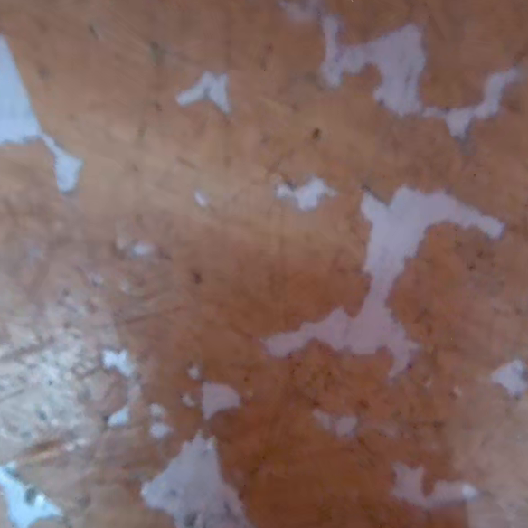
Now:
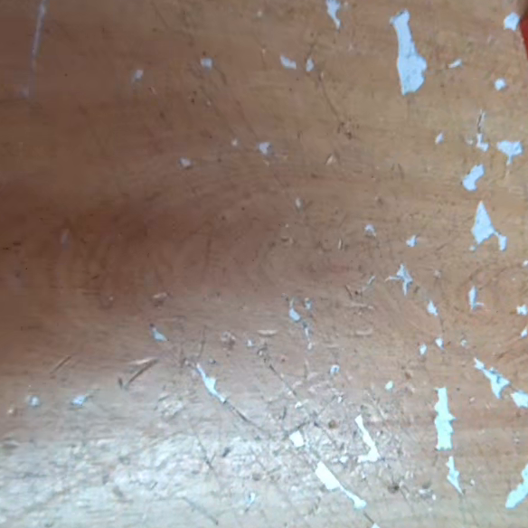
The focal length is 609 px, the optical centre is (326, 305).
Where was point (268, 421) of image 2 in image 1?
out of view
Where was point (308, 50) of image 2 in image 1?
out of view
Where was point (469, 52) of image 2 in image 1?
out of view
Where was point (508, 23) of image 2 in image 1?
out of view
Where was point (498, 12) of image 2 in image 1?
out of view
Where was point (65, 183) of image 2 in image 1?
out of view
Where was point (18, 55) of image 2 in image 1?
out of view
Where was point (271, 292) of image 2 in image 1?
out of view
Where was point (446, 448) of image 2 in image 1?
out of view
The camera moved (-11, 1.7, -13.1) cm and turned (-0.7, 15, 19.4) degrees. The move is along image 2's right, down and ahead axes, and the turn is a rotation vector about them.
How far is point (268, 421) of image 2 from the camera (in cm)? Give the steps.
Same point in image 1: out of view, so can't triangulate
Depth ≈ 17.1 cm
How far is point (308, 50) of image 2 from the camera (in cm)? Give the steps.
Same point in image 1: out of view, so can't triangulate
Depth ≈ 15.6 cm
